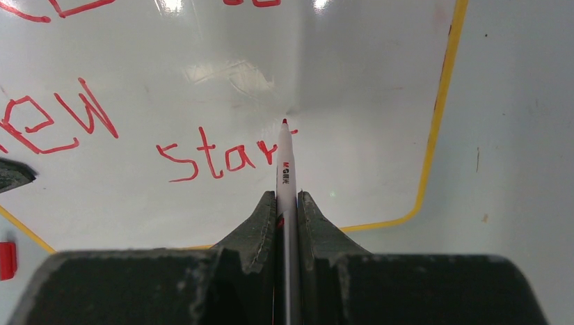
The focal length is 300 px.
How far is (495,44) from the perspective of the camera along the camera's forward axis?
302mm

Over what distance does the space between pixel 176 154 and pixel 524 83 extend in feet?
1.103

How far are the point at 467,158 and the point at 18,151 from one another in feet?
1.234

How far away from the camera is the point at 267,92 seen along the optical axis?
0.625 feet

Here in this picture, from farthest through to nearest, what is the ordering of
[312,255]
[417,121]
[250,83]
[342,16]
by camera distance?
[417,121] > [250,83] > [342,16] > [312,255]

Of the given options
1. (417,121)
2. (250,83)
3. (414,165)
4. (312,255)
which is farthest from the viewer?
(414,165)

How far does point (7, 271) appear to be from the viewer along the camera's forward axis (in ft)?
1.090

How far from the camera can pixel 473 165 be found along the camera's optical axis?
29.4 centimetres

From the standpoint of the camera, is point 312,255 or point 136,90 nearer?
point 312,255

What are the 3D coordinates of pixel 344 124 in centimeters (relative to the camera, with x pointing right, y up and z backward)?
(4.0, 2.6, -20.9)

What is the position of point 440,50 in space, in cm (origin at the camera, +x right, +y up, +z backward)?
(9.2, 6.8, -17.8)

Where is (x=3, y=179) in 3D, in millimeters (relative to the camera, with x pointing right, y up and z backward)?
(-197, -12, -208)

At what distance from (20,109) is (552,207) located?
440mm

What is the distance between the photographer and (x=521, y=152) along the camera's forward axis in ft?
0.951

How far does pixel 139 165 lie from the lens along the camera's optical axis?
221 mm

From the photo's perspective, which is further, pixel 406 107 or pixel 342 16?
pixel 406 107

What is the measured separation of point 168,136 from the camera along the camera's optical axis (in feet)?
0.678

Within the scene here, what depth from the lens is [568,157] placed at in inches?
11.22

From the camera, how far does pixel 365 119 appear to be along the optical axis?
0.680 ft

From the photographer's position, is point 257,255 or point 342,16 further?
point 342,16

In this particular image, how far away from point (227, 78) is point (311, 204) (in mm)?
105

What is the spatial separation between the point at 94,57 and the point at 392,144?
0.201 m

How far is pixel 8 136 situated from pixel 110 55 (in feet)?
0.325
